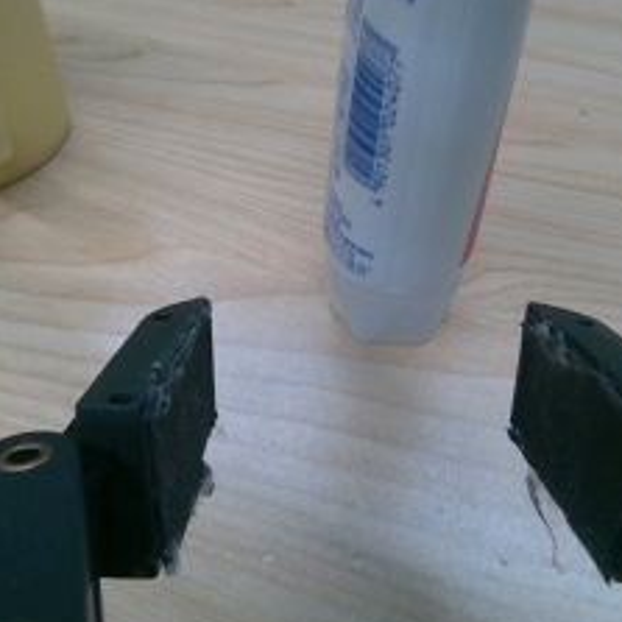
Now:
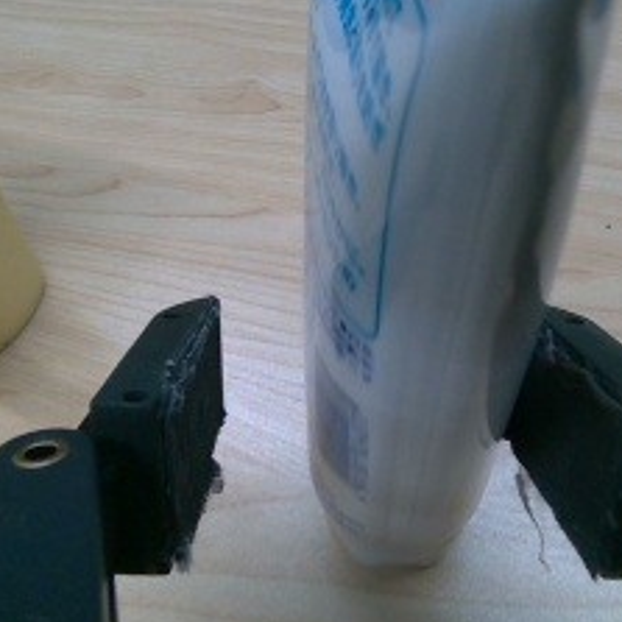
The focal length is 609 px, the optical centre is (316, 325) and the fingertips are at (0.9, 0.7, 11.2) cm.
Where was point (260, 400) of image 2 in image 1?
[271, 221]
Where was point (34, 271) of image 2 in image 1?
[64, 113]
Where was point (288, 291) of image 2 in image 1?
[299, 144]
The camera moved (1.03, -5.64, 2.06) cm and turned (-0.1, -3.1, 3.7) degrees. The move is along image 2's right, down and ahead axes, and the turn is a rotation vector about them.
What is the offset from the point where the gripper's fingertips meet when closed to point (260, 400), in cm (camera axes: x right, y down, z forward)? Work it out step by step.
In image 1: (271, 221)
Lens distortion: small
With the camera's turn undone = (271, 221) rotated by (0.1, 3.1, -3.7) degrees = (297, 222)
Disparity in y = 222 − 400 = -178 px
Pixels from centre = 222 − 325 = -103 px
Depth = (focal length × move down − pixels from centre × move ahead) ÷ disparity = (609 × (-5.64) − (-103) × 2.06) ÷ (-178) = (-3434.76 − (-212.18)) ÷ (-178) = -3222.58 ÷ (-178) = 18.1 cm
Right of the camera = (x − centre x) × depth ÷ focal length = (260 − 316) × 18.1 ÷ 609 = -1.7 cm
Down from the camera = (y − centre y) × depth ÷ focal length = (400 − 325) × 18.1 ÷ 609 = 2.2 cm
From the fingertips = (right, down, depth) − fingertips = (-1.7, 2.2, 18.1) − (0.9, 0.7, 11.2) = (-2.6, 1.5, 6.9) cm
Between the fingers? no
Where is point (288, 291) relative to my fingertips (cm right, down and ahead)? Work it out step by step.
In image 1: (299, 144)
Lens distortion: small
With the camera's turn undone = (299, 144) rotated by (0.1, 3.1, -3.7) degrees = (320, 143)
Disparity in y = 143 − 291 = -148 px
Pixels from centre = 143 − 325 = -182 px
Depth = (focal length × move down − pixels from centre × move ahead) ÷ disparity = (609 × (-5.64) − (-182) × 2.06) ÷ (-148) = (-3434.76 − (-374.92)) ÷ (-148) = -3059.84 ÷ (-148) = 20.7 cm
Right of the camera = (x − centre x) × depth ÷ focal length = (288 − 316) × 20.7 ÷ 609 = -1.0 cm
Down from the camera = (y − centre y) × depth ÷ focal length = (291 − 325) × 20.7 ÷ 609 = -1.2 cm
From the fingertips = (right, down, depth) − fingertips = (-1.0, -1.2, 20.7) − (0.9, 0.7, 11.2) = (-1.9, -1.9, 9.5) cm
Between the fingers? no
